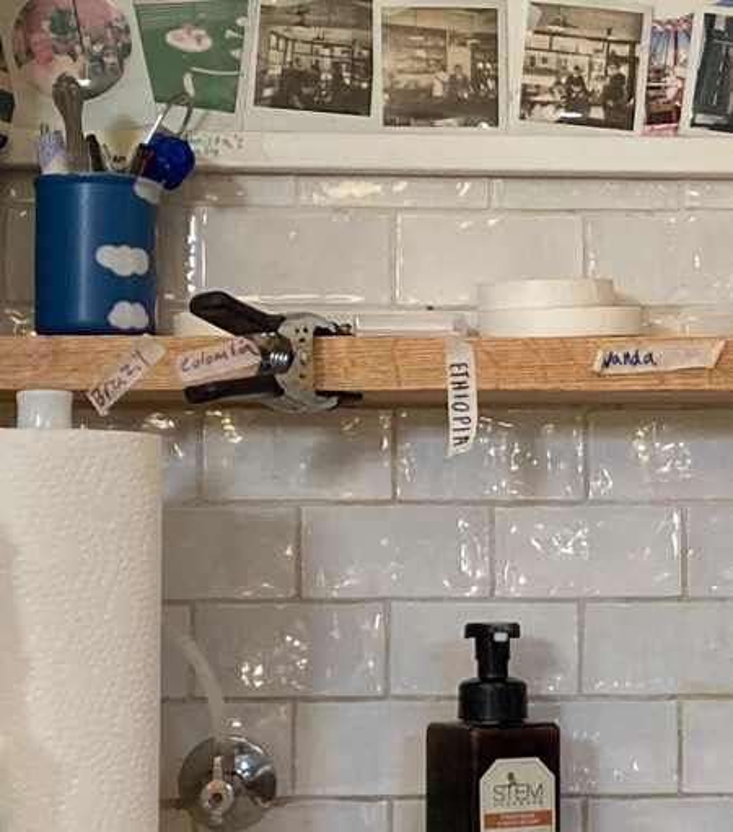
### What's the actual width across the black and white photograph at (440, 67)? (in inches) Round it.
around 4in

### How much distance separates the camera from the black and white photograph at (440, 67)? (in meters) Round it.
around 1.61m

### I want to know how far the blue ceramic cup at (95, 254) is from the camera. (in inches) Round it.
around 59in

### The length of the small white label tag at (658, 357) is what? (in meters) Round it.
around 0.09m

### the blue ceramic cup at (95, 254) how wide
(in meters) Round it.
around 0.08m

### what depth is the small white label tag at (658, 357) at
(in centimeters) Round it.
around 144cm

